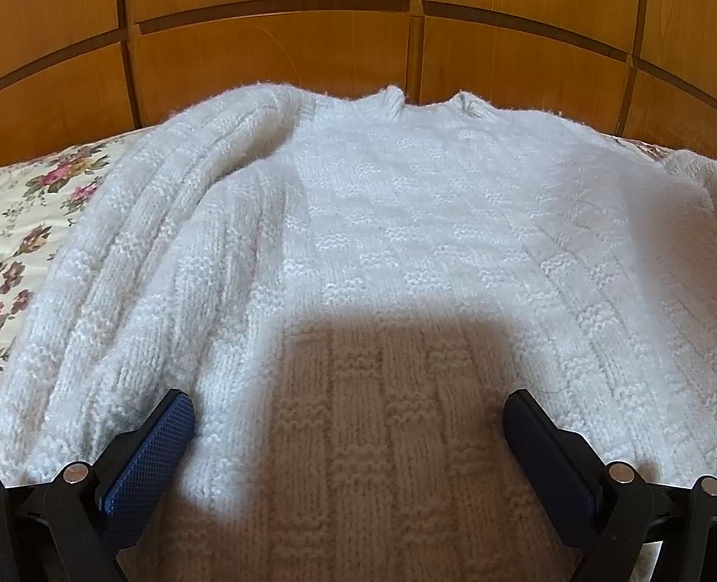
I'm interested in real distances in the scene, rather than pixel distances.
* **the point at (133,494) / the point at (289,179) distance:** 189 mm.
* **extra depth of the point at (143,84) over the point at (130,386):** 312 mm.
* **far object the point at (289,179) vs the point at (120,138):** The point at (120,138).
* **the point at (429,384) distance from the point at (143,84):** 539 mm.
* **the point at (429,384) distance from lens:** 114 mm.
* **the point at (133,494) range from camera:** 65 mm.
